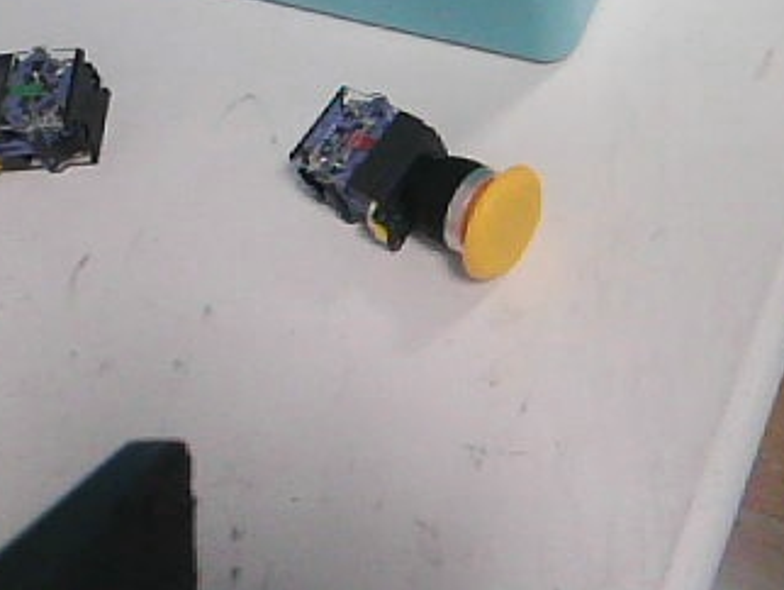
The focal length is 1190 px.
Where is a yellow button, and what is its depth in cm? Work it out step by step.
Location: (507, 208)
Edge pixels: (474, 276), (528, 167)
Apparent size = √((528 − 474)² + (276 − 167)²) = 122 px
Physical size ≈ 3.8 cm
Distance = focal length × physical size ÷ apparent size = 1190 × 3.8 ÷ 122 = 37.1 cm
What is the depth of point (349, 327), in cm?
38.7
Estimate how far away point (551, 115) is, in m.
0.419
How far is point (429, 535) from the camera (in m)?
0.349
